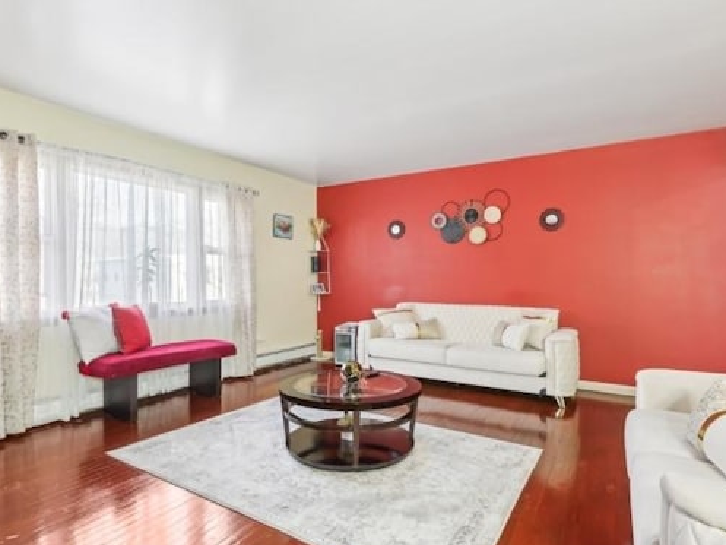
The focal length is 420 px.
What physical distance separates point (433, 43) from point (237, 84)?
137cm

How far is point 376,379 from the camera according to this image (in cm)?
310

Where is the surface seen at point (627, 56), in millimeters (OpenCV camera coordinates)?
(1618, -1321, 2667)

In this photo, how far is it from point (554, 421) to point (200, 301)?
360 centimetres

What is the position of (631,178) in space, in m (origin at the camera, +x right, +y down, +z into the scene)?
(2.67, -0.92, 4.28)

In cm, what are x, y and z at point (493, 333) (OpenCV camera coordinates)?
(141, 67, 460)

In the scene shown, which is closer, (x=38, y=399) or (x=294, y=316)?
(x=38, y=399)

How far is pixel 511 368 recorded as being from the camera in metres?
3.92

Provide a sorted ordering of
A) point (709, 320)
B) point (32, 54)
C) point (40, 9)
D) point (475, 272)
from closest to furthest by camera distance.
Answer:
point (40, 9) < point (32, 54) < point (709, 320) < point (475, 272)

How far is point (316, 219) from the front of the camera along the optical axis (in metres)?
6.16

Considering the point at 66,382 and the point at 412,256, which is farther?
the point at 412,256

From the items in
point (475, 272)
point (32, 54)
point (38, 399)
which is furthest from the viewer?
point (475, 272)

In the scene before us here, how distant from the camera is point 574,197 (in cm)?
456

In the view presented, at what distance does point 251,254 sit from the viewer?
5.06 metres

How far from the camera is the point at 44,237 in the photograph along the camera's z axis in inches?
132

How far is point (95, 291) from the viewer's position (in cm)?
367

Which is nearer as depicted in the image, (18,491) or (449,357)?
(18,491)

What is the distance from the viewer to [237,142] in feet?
14.2

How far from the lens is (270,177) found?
18.1 feet

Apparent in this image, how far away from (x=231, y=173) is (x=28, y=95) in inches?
78.3

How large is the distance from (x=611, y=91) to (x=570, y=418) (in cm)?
256

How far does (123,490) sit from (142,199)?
8.88ft

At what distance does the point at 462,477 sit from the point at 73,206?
11.8ft
